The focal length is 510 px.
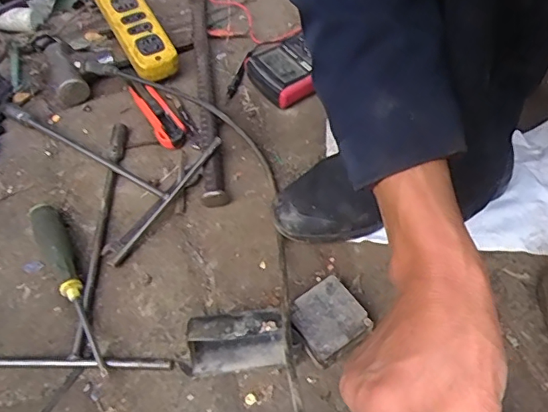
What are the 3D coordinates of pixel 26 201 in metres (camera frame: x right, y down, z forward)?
(-0.298, -0.006, 0.619)

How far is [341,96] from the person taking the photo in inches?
12.24

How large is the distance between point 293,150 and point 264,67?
12.8cm

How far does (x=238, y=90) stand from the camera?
0.70m

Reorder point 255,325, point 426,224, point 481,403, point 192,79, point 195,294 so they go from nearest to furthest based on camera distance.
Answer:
point 481,403 → point 426,224 → point 255,325 → point 195,294 → point 192,79

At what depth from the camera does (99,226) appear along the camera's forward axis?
571mm

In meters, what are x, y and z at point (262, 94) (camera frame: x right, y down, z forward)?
(-0.016, -0.151, 0.692)

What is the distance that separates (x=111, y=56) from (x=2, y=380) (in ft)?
1.43

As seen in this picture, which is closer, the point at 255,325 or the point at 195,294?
the point at 255,325

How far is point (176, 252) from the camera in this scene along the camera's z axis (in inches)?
21.87

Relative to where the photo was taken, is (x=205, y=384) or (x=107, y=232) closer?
(x=205, y=384)

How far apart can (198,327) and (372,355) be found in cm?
21.4

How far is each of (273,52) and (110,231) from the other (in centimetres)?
31.7

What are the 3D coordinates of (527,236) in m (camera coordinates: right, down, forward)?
(0.271, 0.032, 0.549)

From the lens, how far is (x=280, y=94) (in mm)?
642

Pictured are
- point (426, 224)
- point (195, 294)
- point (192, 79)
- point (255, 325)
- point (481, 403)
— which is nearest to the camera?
point (481, 403)

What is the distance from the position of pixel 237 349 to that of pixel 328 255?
137 mm

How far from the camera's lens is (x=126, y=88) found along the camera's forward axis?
2.346 feet

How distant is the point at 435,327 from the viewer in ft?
0.87

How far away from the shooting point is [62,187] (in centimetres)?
62.3

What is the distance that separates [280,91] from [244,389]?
35.6cm

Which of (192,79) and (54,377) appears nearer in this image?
(54,377)

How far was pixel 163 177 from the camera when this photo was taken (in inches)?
24.31
